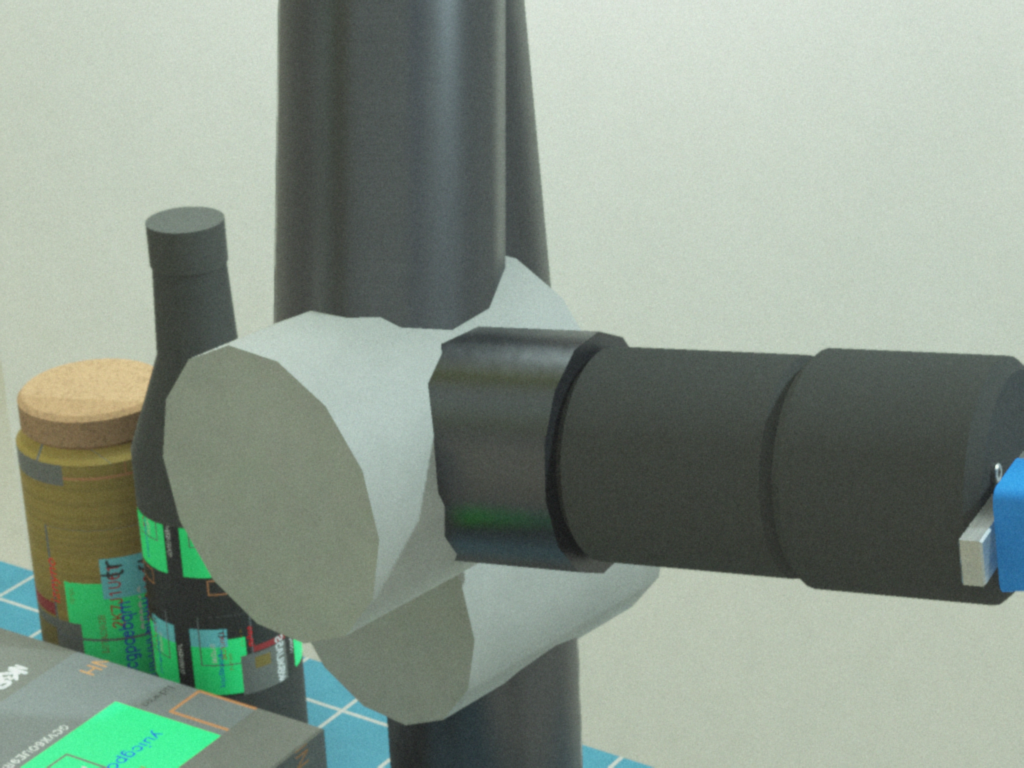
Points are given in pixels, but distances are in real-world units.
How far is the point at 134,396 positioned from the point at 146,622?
3.77 inches

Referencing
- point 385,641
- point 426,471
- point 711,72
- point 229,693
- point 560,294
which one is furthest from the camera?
point 560,294

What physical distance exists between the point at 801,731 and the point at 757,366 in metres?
0.606

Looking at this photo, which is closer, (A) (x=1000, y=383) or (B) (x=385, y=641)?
(A) (x=1000, y=383)

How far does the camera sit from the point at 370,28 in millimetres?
713

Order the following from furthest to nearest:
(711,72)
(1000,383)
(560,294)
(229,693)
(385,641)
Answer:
(560,294) → (711,72) → (229,693) → (385,641) → (1000,383)

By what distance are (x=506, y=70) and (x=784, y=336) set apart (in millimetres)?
415

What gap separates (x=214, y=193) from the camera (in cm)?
132.8

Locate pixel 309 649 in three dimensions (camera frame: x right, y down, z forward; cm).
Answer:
(-11.5, 15.1, 141.5)

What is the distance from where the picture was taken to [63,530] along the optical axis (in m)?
1.007

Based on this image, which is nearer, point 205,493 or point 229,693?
point 205,493

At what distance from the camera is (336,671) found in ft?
2.767

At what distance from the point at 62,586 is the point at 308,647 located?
0.407 m

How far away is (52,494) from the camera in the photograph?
3.289ft

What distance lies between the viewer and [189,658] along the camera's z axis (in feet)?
3.235

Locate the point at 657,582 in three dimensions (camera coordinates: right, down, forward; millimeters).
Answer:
(73, 100, 1251)

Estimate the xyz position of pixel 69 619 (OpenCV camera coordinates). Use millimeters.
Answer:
(-182, 97, 1025)

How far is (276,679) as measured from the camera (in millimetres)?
998

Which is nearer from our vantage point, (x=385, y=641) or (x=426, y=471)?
(x=426, y=471)

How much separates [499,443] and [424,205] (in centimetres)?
7.8

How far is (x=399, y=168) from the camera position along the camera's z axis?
27.83 inches

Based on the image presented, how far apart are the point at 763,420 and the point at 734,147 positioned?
0.503 metres

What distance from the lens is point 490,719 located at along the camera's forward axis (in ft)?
2.744
